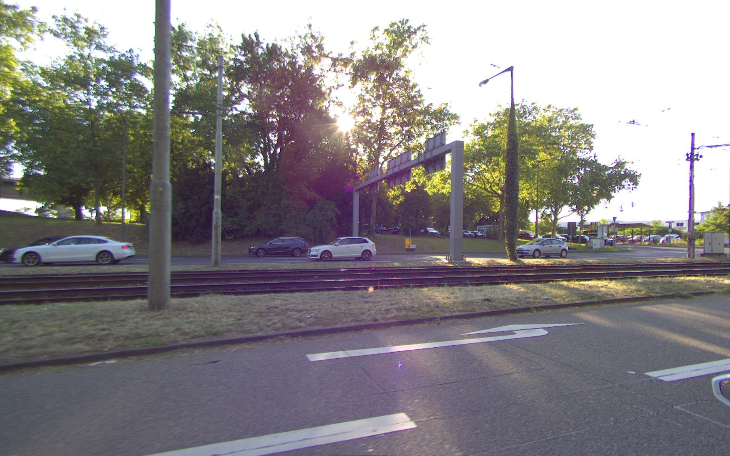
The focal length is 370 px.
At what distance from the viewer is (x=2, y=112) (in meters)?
27.9

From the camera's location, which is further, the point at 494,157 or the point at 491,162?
the point at 494,157

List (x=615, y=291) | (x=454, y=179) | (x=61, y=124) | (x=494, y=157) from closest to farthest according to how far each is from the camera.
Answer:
(x=615, y=291)
(x=454, y=179)
(x=61, y=124)
(x=494, y=157)

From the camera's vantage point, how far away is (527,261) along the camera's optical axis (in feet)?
58.4

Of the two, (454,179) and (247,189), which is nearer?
(454,179)

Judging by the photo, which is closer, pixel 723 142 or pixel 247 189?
pixel 723 142

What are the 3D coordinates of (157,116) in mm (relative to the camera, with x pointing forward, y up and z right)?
(6028, 1764, -3386)

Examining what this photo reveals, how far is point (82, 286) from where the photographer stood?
28.7ft

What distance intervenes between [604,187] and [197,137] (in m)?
54.6

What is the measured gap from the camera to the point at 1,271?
10916mm

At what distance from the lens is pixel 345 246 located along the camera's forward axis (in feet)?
74.5

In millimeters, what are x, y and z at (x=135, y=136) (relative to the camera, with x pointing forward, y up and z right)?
(34376, 8309, -21341)

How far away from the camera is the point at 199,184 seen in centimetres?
3444

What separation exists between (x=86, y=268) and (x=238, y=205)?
21.3m

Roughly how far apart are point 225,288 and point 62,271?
6.93 m

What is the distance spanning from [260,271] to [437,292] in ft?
21.7

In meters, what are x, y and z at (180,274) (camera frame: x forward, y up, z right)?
(11.17, -1.27, -5.58)

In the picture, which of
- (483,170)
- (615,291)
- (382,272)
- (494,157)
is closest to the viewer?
(615,291)

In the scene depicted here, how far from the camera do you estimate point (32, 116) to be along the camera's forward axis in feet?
92.2

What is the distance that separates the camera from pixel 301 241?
28.6 metres

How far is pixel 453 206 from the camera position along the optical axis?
1840 cm

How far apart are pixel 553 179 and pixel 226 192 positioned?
37487 millimetres

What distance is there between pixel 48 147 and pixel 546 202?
57.0m
